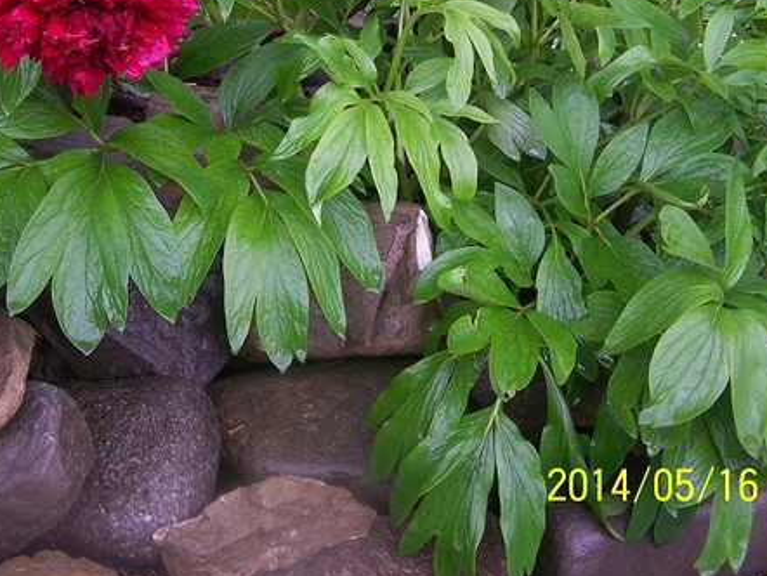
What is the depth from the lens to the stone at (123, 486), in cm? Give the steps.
Edges: (132, 378), (132, 569)
Physical size parallel to the image plane: about 15.6 cm
Apparent size = 569 - 378 = 191 px
Focal length: about 1180 px
Depth = focal length * physical size / apparent size = 1180 * 15.6 / 191 = 96.4 cm
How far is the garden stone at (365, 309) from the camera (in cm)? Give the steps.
Edges: (253, 325), (431, 324)
Physical size parallel to the image plane: about 14.6 cm
Apparent size = sqrt((431 - 253)^2 + (325 - 324)^2) = 178 px
Depth = focal length * physical size / apparent size = 1180 * 14.6 / 178 = 96.8 cm
